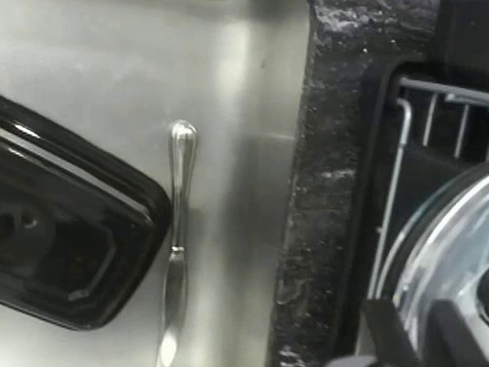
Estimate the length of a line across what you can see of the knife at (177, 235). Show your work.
Actual size ≈ 23.0 cm
Edges: (171, 366), (184, 120)
Apparent size = sqrt((184 - 171)^2 + (366 - 120)^2) = 246 px
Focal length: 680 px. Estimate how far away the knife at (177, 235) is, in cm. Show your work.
Depth = focal length * actual size / apparent size = 680 * 23.0 / 246 = 63.6 cm
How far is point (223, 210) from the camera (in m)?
0.595
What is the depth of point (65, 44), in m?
0.514
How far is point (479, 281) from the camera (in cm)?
18.8
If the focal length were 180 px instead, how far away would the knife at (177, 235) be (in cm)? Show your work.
Depth = focal length * actual size / apparent size = 180 * 23.0 / 246 = 16.8 cm
